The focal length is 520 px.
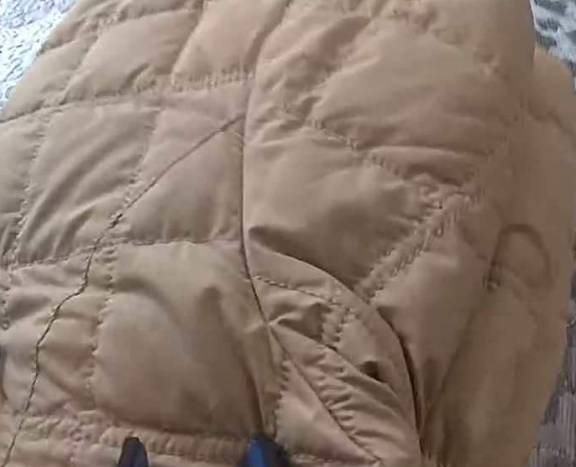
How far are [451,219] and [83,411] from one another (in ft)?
0.380

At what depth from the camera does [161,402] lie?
5.08 inches

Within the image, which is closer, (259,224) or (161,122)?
(259,224)

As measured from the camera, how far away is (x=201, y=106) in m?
0.178

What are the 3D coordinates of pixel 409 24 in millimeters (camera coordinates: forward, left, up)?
(156, -41, 69)

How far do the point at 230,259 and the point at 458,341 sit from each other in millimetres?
64

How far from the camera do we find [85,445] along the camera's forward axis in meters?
0.131

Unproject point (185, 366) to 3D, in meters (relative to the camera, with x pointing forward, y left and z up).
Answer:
(0.130, 0.027, -0.035)

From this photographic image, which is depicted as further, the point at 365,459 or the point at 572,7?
the point at 572,7

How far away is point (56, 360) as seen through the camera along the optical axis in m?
0.146

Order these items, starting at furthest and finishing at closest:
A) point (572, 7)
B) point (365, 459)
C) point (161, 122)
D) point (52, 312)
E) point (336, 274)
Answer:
1. point (572, 7)
2. point (161, 122)
3. point (52, 312)
4. point (336, 274)
5. point (365, 459)

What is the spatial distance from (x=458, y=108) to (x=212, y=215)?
0.077m

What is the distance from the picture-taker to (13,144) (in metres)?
0.210

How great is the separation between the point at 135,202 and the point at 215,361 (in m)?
0.065

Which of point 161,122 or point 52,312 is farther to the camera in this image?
point 161,122

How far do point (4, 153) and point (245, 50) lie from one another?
0.390ft

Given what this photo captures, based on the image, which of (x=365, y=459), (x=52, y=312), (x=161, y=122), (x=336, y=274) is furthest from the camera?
(x=161, y=122)

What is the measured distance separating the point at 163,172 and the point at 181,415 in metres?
0.081

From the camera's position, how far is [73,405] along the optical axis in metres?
0.138

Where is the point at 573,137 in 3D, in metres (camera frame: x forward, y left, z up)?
(0.174, -0.110, 0.041)

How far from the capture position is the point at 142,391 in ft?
0.431

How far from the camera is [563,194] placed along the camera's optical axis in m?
0.167

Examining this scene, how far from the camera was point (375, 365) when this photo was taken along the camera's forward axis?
114 mm
